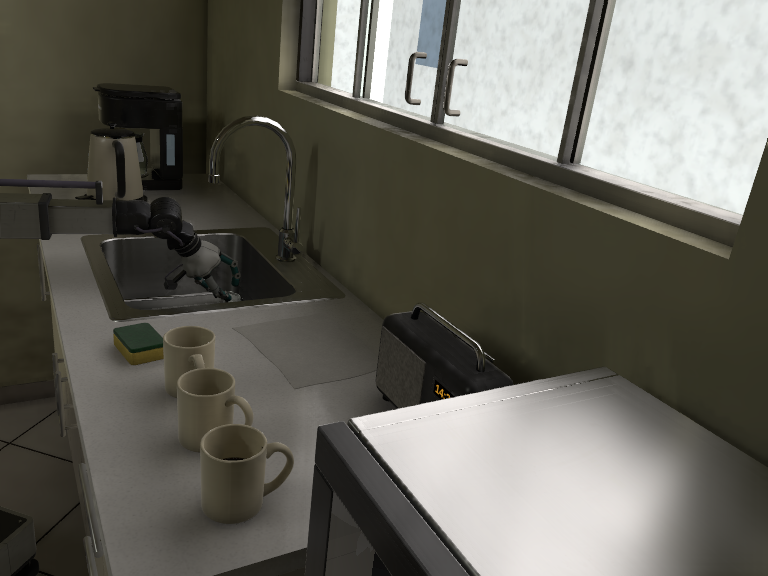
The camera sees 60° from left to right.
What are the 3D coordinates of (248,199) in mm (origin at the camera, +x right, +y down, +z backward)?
(-441, -288, -2148)

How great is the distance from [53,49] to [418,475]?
7.141ft

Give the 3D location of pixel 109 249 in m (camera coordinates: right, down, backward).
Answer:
(-0.707, -0.099, -1.699)

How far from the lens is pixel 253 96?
6.621 ft

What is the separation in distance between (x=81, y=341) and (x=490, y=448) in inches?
34.00

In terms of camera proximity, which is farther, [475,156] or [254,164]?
[254,164]

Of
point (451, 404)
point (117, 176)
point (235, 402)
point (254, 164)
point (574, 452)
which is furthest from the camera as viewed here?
point (254, 164)

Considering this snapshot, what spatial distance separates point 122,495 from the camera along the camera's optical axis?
83.4 centimetres

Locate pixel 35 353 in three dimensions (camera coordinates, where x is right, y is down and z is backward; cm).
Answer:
(-132.9, 25.0, -251.6)

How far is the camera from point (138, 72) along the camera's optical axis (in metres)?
2.33

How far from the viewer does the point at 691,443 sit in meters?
0.67

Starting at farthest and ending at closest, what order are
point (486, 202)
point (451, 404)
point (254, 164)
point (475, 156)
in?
point (254, 164) > point (475, 156) > point (486, 202) > point (451, 404)

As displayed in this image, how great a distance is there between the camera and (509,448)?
2.039 ft

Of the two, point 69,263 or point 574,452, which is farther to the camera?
point 69,263

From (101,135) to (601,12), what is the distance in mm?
1432

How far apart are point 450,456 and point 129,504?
453 millimetres

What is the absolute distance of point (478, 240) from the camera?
1108mm

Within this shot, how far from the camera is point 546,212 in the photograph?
962mm

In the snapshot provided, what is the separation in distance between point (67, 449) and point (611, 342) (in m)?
2.08

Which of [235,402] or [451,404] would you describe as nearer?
[451,404]

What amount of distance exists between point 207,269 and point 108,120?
2.861 ft

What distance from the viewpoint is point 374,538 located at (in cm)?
53.8

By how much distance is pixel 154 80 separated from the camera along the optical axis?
236.0cm
